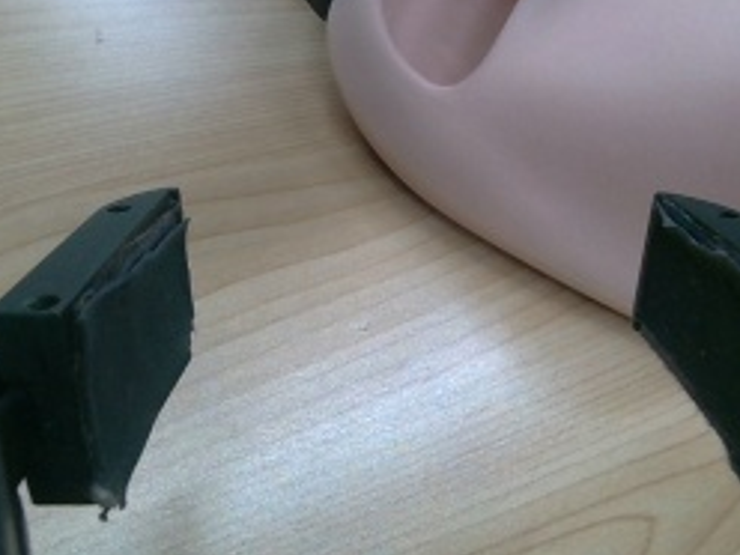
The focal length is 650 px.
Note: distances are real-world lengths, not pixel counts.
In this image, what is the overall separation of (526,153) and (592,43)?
0.111ft

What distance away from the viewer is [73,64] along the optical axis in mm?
207

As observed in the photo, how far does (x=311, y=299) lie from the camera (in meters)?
0.17

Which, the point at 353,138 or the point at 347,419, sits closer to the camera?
the point at 347,419

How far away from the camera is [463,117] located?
0.591 ft

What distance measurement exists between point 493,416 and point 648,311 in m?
0.07

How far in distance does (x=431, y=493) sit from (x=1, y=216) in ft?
0.43

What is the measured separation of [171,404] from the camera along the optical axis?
15.1 centimetres

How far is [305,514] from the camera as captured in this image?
0.14 metres

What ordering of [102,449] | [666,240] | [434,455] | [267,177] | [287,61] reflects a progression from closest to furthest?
1. [102,449]
2. [666,240]
3. [434,455]
4. [267,177]
5. [287,61]

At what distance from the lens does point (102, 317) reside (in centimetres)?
7.5

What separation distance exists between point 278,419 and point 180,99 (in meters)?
0.11

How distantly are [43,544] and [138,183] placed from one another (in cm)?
9.7

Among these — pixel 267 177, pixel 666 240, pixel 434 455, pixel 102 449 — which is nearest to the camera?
pixel 102 449

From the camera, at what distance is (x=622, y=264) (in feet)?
0.59

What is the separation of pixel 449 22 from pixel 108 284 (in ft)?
0.59

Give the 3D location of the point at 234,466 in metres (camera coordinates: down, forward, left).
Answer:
(0.042, 0.146, 0.030)

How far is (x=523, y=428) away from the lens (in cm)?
16.6

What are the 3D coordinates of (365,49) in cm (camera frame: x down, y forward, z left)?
(-6.9, 19.2, 0.1)

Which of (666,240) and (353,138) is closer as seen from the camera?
(666,240)

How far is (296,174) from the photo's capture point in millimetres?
200

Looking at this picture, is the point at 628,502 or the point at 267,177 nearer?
the point at 628,502

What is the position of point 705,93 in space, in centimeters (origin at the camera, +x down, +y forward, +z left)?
(-4.6, 15.8, -8.3)
